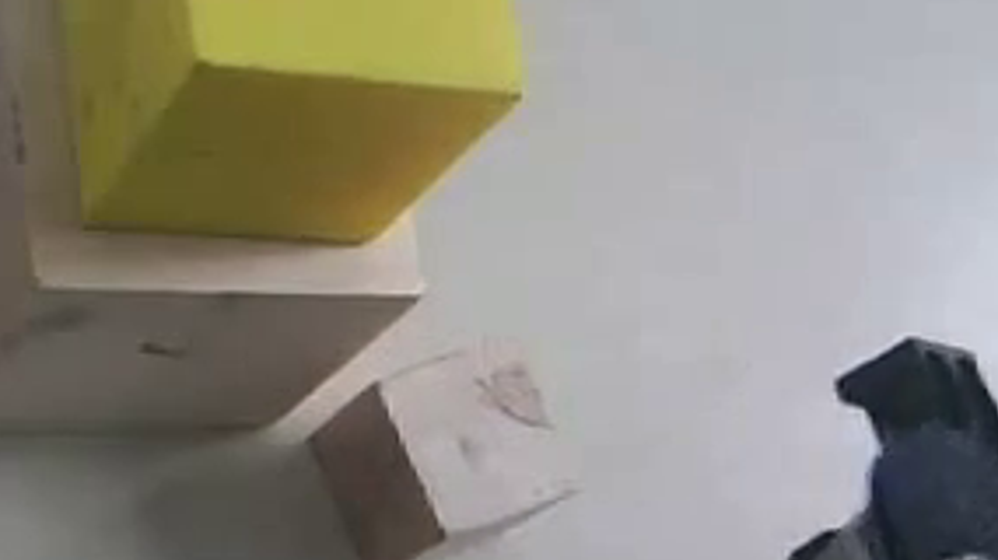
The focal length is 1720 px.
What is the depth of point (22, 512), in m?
0.38
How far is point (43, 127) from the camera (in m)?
0.32
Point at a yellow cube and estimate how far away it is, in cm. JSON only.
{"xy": [292, 43], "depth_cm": 27.4}
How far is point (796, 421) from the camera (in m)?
0.47
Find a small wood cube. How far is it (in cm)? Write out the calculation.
Location: (439, 456)
Edges: (337, 499), (543, 411)
Span in pixels = sqrt((543 - 337)^2 + (499 - 411)^2) = 224 px
Real span ≈ 5.2 cm
Distance from the camera = focal length * real span / span in pixels = 1720 * 5.2 / 224 = 39.9 cm
